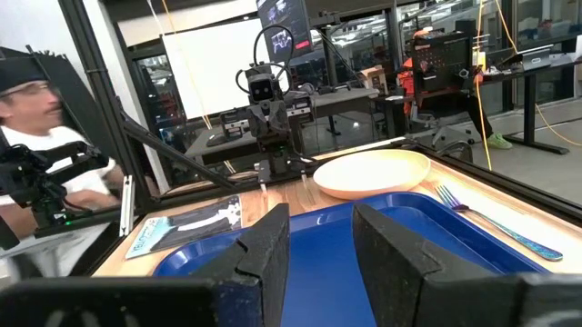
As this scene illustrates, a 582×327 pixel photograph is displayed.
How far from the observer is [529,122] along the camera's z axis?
109.66 inches

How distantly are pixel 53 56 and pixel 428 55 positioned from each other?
10.401 ft

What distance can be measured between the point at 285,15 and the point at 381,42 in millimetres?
2597

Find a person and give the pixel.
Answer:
(37, 118)

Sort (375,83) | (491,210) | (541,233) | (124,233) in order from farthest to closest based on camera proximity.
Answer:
(375,83), (124,233), (491,210), (541,233)

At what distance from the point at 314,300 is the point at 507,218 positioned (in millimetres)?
307

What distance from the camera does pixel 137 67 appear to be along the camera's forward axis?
3.413 m

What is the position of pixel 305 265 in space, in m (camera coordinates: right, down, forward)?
(0.011, 0.143, 0.412)

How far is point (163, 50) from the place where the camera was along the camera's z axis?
331.1cm

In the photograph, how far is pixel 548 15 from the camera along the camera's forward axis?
3.797 m

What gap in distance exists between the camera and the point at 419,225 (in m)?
0.452

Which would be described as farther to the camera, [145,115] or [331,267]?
[145,115]

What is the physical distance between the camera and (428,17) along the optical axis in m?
3.371

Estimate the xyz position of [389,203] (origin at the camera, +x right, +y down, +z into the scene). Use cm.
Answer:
(16.5, 7.2, 52.6)

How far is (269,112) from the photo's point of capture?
0.570 metres

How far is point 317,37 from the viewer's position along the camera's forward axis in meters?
1.493

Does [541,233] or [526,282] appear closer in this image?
[526,282]

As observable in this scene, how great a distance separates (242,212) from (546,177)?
2499 millimetres
